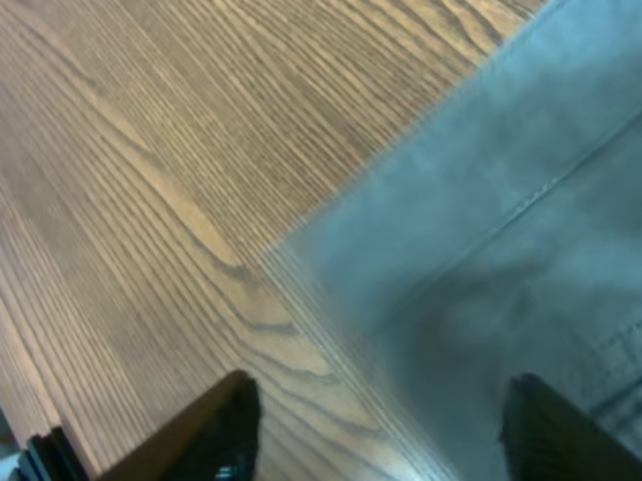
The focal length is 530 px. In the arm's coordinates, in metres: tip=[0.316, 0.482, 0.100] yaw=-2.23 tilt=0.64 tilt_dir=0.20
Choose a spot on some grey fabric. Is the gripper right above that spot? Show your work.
Grey fabric: pixel (641, 190)
Where the gripper would land: (527, 299)
Error right in the picture ≈ 0.035 m
Error up in the picture ≈ 0.038 m
Picture right, in the arm's axes = (cos(yaw), sin(yaw)) = (cos(-2.23), sin(-2.23)) = (-0.612, -0.790)
Picture up, in the arm's axes = (-sin(yaw), cos(yaw)) = (0.790, -0.612)
Move = error right * picture right + error up * picture up = 0.035 * (-0.612, -0.790) + 0.038 * (0.790, -0.612) = (0.009, -0.051) m
Target = tip + move = (0.316, 0.482) + (0.009, -0.051) = (0.325, 0.431) m
Length of the move = sqrt(0.009^2 + (-0.051)^2) = 0.052 m
Lined up (within 0.02 m)? 0.052 >= 0.02, so no
